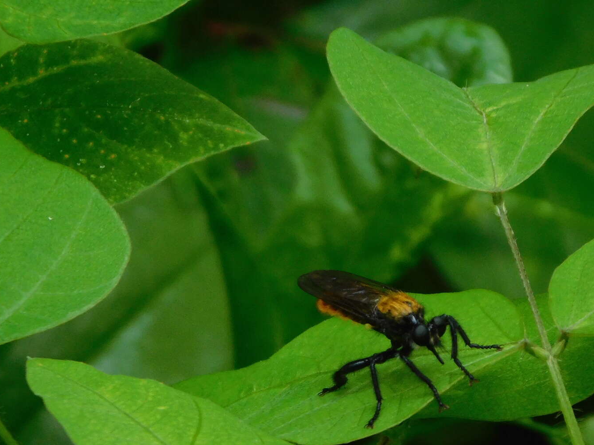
Measured from the camera, the robber fly is 181 millimeters away.
The object referred to as the robber fly is roughly 31 millimeters long.
Straight-line distance, the green leaf @ 402,391 to the robber fly @ 387,323: 23 millimeters.
The depth of the green leaf @ 402,391 is 160 millimeters.
